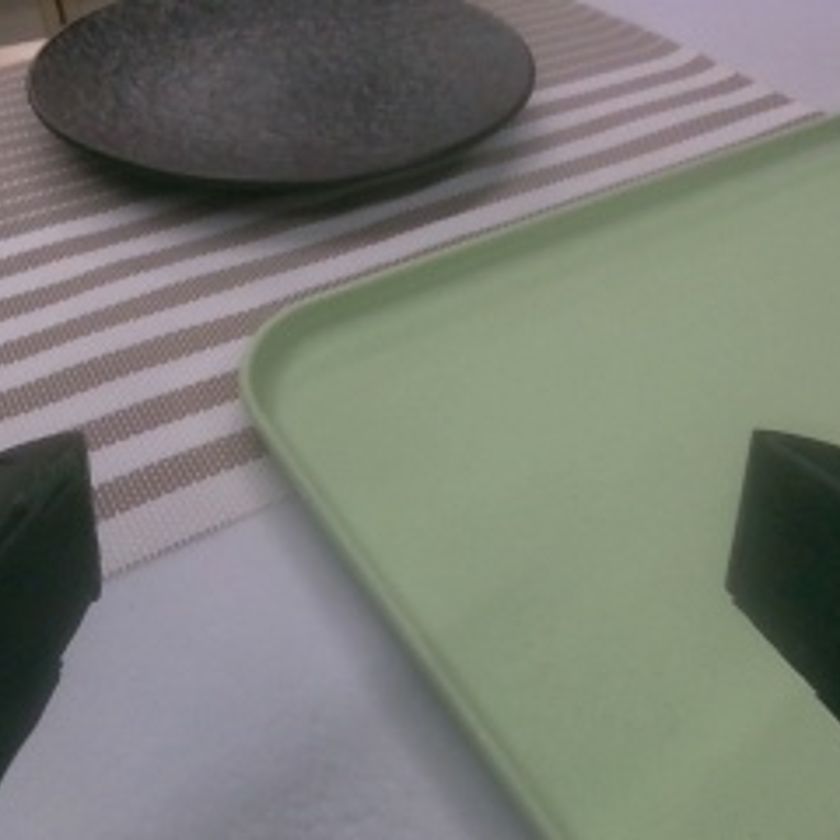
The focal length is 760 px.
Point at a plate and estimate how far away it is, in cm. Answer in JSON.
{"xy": [211, 92], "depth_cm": 32.2}
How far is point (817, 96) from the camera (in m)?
0.349
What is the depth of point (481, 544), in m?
0.181
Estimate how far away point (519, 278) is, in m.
0.246
